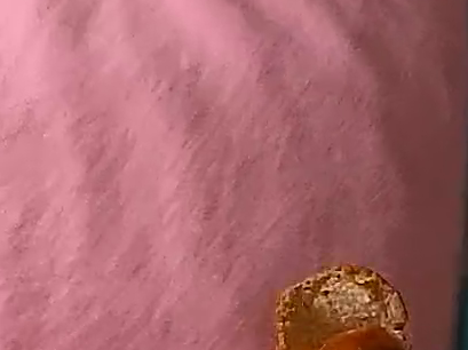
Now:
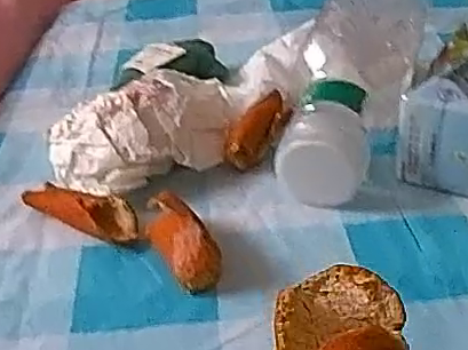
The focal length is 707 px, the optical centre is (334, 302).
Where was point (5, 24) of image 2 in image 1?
[455, 24]
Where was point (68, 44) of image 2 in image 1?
out of view
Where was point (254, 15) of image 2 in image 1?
out of view
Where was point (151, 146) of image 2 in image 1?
out of view
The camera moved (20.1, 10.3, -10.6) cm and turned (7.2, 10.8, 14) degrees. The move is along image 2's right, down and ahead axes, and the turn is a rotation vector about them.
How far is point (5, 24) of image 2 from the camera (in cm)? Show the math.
In image 1: (455, 24)
Lens distortion: too large to triangulate
Depth ≈ 43.1 cm
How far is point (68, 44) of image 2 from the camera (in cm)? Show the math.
In image 1: out of view, so can't triangulate
Depth ≈ 44.7 cm
